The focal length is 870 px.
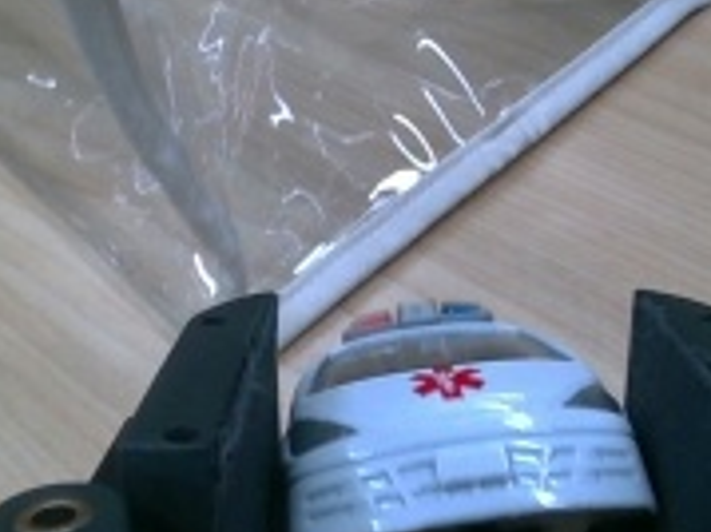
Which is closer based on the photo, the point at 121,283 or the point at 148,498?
the point at 148,498

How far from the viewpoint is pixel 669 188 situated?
0.21 metres

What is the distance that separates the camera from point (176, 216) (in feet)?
0.72

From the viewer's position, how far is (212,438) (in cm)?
7.0

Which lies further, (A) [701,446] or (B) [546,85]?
(B) [546,85]

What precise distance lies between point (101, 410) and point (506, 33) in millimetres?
163

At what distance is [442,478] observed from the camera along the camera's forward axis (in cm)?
8.2

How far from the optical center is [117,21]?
13.0 centimetres

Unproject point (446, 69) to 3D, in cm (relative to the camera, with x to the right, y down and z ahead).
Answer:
(2.7, -5.7, 25.2)

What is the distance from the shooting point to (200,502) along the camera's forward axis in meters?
0.07

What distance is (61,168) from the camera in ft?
0.77

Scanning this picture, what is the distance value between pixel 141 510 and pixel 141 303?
5.30 inches

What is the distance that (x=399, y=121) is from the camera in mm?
238

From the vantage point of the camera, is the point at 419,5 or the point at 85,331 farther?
the point at 419,5

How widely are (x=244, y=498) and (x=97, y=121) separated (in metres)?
0.19

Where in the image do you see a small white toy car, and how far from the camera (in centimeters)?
(458, 458), 8.3 centimeters

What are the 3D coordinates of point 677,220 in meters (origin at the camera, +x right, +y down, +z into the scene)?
(0.078, -0.011, 0.207)

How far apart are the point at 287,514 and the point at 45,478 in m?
0.10
